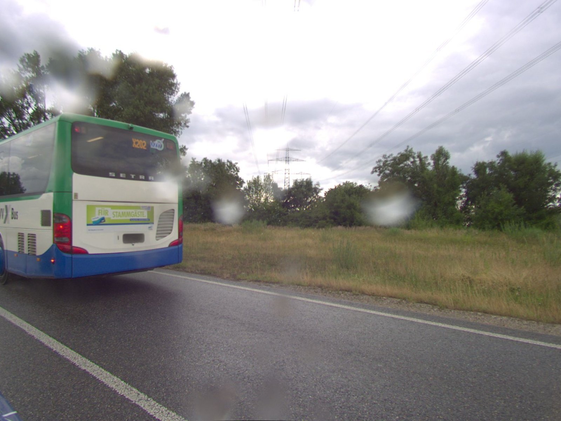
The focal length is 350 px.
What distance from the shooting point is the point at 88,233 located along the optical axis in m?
4.64

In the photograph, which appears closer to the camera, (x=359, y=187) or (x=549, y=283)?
(x=549, y=283)

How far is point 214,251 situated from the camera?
248 inches

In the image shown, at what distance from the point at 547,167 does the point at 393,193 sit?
615 inches

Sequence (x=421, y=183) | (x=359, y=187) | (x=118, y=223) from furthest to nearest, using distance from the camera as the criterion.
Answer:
1. (x=359, y=187)
2. (x=421, y=183)
3. (x=118, y=223)

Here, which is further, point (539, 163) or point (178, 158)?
point (539, 163)

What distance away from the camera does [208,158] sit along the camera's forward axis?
21.1 feet

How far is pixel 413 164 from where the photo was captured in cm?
4136

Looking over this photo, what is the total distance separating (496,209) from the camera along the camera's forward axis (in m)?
32.1

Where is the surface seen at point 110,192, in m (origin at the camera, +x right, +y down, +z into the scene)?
(-2.34, -0.24, 4.67)

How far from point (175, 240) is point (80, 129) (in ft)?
7.91

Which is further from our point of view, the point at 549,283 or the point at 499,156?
the point at 499,156

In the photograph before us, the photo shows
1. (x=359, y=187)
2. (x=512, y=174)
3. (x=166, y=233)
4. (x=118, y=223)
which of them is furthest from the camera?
(x=359, y=187)

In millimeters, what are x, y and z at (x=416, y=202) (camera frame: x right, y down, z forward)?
(15819, -881, 41966)

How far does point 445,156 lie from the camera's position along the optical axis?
42.0m

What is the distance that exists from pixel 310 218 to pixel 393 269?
30.1 meters

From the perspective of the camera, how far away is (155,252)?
17.2ft

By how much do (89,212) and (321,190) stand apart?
52.9 metres

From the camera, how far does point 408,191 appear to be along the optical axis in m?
40.6

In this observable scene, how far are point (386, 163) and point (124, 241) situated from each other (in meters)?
42.3

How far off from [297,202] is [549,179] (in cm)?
2880

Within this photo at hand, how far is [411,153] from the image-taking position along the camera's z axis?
4326 cm

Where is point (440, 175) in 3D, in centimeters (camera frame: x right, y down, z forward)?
(1933, -412, 4371)
